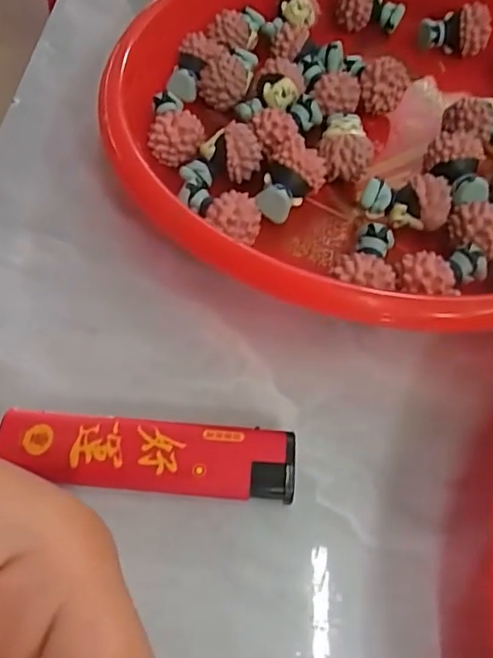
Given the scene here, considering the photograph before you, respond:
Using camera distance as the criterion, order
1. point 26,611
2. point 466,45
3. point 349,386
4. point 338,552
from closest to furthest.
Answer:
point 26,611 < point 338,552 < point 349,386 < point 466,45

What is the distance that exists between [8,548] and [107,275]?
0.105 m

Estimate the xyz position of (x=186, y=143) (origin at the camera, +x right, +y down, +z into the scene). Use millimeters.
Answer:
(-21, -65, 197)

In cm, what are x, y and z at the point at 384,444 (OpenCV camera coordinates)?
(3.9, 3.3, 15.7)

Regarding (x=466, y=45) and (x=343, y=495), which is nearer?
(x=343, y=495)

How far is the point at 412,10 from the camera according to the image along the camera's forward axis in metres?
0.255

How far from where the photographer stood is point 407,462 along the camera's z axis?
0.508 ft

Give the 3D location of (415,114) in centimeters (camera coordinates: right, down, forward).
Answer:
(6.8, -8.7, 22.6)

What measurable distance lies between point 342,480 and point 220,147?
11.6cm

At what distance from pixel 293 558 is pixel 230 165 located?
12.6 cm

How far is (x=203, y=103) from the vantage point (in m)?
0.221

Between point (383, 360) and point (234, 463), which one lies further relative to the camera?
point (383, 360)

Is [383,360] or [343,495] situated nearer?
[343,495]

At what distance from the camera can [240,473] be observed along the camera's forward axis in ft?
0.466

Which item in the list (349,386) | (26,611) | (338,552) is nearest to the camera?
(26,611)

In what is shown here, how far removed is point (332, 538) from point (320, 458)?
0.070ft

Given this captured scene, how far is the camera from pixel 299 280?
0.495 feet

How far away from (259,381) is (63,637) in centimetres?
9.2

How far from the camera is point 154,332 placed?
173 millimetres

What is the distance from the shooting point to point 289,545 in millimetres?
141

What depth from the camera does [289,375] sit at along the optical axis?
0.167 m

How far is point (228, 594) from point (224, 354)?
0.067 m

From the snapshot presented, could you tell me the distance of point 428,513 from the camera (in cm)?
14.8
